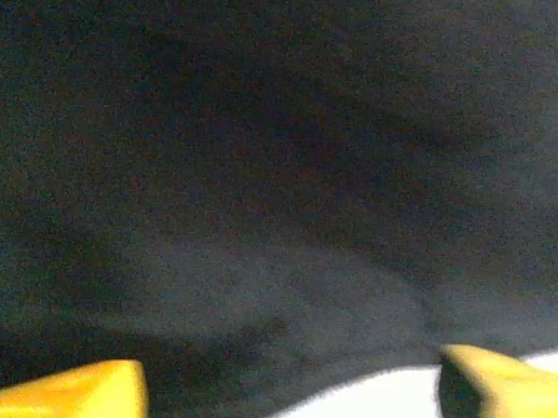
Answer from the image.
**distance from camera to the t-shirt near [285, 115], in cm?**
10.7 centimetres

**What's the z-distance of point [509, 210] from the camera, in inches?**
5.4 inches

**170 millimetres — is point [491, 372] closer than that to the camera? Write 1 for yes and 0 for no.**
1

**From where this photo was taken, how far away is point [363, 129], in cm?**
11.3 centimetres

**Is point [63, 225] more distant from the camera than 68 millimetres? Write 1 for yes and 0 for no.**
1

